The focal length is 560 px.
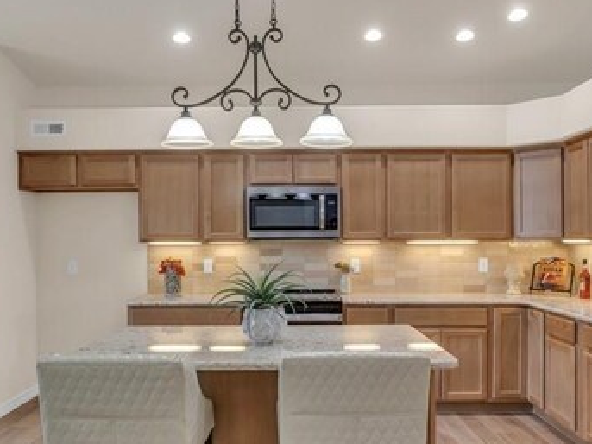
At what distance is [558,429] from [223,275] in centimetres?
292

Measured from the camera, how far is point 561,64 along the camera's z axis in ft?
15.7

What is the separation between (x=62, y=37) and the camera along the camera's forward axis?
4.28 m

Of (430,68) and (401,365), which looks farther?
(430,68)

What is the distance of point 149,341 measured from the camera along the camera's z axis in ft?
8.80

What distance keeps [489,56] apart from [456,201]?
3.96 feet

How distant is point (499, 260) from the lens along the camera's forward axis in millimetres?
5067

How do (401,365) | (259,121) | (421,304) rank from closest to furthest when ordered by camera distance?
1. (401,365)
2. (259,121)
3. (421,304)

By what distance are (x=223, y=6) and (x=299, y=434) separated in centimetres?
301

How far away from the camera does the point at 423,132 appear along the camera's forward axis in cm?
475

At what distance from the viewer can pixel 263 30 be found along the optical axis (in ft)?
14.0

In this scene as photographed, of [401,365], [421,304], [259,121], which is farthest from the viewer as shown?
[421,304]

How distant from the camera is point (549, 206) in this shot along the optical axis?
456cm

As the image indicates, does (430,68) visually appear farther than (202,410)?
Yes

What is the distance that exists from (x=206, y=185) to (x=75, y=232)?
136 centimetres

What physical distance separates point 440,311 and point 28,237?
3.59 metres

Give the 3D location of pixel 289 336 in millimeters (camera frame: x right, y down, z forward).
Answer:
(-37, 571, 2780)

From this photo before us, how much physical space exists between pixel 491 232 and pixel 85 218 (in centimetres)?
359

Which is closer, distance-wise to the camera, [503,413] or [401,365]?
[401,365]

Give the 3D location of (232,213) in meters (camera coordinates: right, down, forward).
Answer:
(-0.55, -0.07, 4.77)

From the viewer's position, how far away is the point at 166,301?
4545 mm

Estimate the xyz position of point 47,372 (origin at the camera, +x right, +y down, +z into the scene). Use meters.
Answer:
(-0.86, 0.52, 1.91)

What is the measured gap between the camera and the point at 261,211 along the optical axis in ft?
15.4
